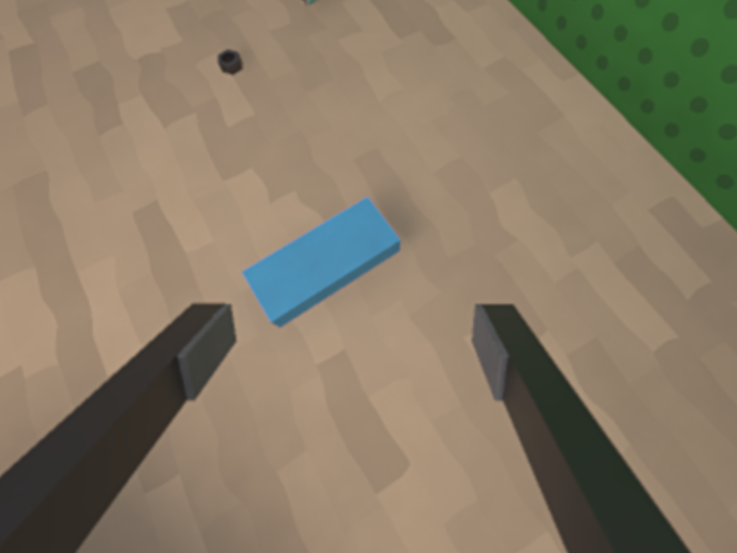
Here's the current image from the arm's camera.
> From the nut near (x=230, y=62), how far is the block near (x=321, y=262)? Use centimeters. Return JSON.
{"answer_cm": 18.5}
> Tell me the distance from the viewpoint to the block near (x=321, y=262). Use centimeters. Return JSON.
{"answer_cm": 21.9}
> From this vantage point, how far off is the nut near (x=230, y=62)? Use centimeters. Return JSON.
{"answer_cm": 28.4}
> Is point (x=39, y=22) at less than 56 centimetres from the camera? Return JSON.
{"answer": true}
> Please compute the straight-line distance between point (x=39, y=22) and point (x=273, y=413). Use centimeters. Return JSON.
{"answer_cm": 38.0}
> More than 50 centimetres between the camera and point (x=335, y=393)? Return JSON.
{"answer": false}
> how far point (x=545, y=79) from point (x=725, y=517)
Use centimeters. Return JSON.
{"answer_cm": 29.3}
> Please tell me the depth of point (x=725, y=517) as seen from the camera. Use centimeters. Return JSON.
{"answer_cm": 18.5}
